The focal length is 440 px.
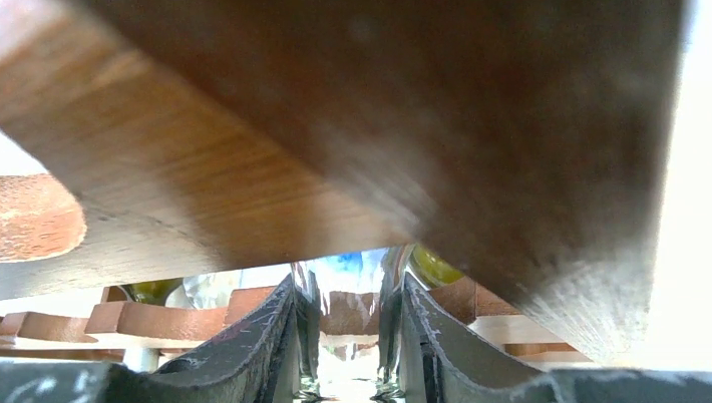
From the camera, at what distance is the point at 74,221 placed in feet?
0.201

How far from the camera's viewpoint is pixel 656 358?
208mm

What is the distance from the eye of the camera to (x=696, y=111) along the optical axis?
9.39 inches

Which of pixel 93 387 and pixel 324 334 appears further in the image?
pixel 324 334

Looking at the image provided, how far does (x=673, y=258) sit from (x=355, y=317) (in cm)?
19.0

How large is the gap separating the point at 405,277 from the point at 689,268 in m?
0.171

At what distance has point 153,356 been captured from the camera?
0.356 metres

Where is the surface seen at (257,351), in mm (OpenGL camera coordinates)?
(-18, -28, -79)

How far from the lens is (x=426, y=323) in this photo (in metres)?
0.095

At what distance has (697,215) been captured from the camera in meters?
0.221

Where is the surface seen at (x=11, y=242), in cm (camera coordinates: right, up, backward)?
(-5.2, -0.6, -6.6)

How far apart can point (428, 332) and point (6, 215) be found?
0.253ft

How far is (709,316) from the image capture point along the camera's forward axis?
0.203 meters

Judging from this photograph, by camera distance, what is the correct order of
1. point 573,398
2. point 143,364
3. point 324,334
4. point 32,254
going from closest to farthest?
point 573,398 → point 32,254 → point 324,334 → point 143,364

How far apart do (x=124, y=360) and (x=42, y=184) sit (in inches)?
13.71

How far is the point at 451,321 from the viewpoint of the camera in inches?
3.80

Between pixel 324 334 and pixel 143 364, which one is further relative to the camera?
pixel 143 364

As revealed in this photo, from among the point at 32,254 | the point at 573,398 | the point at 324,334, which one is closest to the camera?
the point at 573,398

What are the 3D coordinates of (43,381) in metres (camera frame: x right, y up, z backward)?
(-0.024, -0.014, -0.033)

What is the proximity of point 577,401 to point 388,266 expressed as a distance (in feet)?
0.339

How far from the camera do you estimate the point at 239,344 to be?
0.270 ft

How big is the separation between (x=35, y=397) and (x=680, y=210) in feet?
0.908
